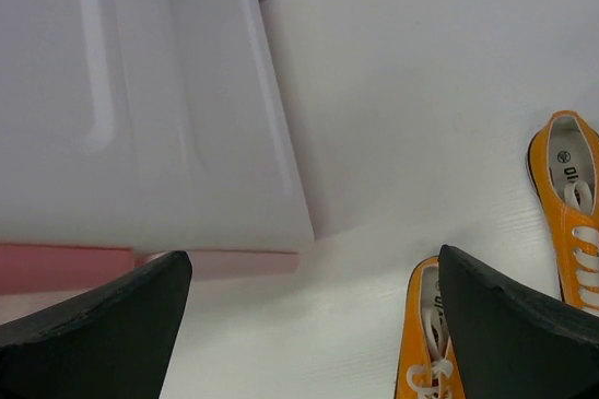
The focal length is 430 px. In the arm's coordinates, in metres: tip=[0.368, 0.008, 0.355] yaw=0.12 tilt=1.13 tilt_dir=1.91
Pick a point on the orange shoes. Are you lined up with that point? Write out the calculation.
Orange shoes: pixel (430, 395)
Where the gripper would land if lowered vertically: (458, 278)
Error right in the image ~ -0.021 m
Error up in the image ~ -0.101 m
Image right, in the arm's axes = (cos(yaw), sin(yaw)) = (cos(0.12), sin(0.12)) = (0.993, 0.120)
Image up, in the arm's axes = (-sin(yaw), cos(yaw)) = (-0.120, 0.993)
Move = error right * image right + error up * image up = -0.021 * (0.993, 0.120) + (-0.101) * (-0.120, 0.993) = (-0.009, -0.103) m
Goal = tip + move = (0.368, 0.008) + (-0.009, -0.103) = (0.359, -0.095) m
Length of the move = sqrt((-0.009)**2 + (-0.103)**2) = 0.103 m
Lined up (within 0.02 m)? 0.103 >= 0.02, so no
